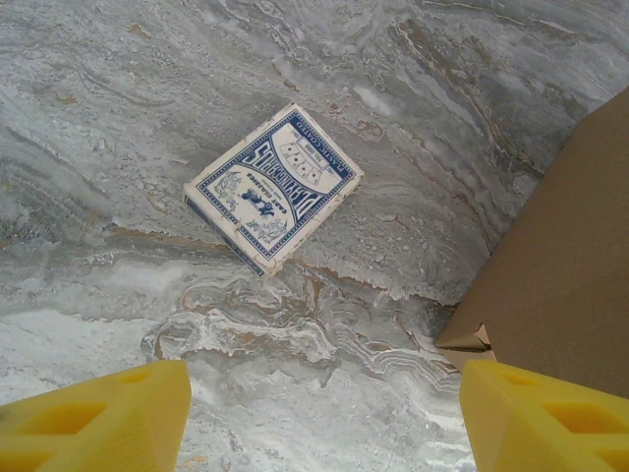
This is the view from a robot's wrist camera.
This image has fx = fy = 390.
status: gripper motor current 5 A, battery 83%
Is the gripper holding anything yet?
No, the fingers are open and empty.
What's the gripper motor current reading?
The gripper motor current is 5 A.
Which is the more distant of pixel column 141, row 425 and pixel column 152, row 72?
Pixel column 152, row 72.
In this image, is pixel column 201, row 137 over 12 centimetres away from the camera?
Yes.
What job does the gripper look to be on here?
Probably moving in to pick up the pack of playing cards, maybe to put it in the cardboard box.
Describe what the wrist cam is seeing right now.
A worn blue-and-white playing card box lies on a grey, marble-patterned surface. Part of a brown cardboard box comes in from the right edge. Two yellow gripper fingers show at the bottom corners, with nothing between them.
